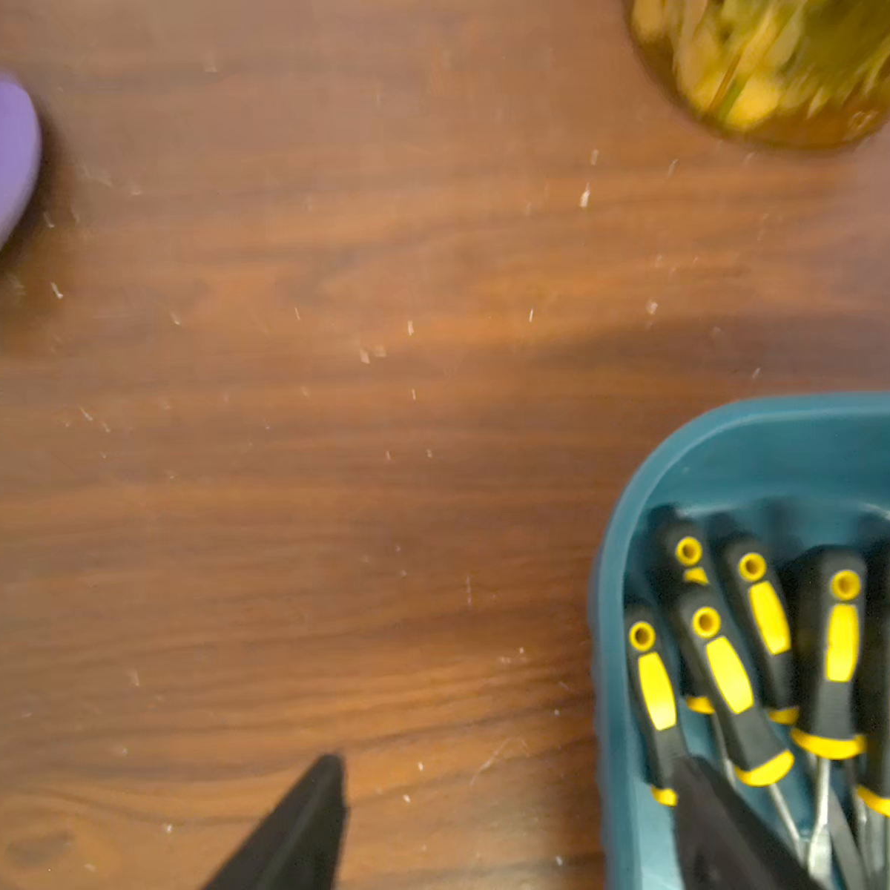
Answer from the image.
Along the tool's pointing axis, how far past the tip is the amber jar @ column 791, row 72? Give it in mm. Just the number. 182
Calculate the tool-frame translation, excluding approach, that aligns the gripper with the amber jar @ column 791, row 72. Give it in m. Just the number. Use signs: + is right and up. [0.114, 0.134]
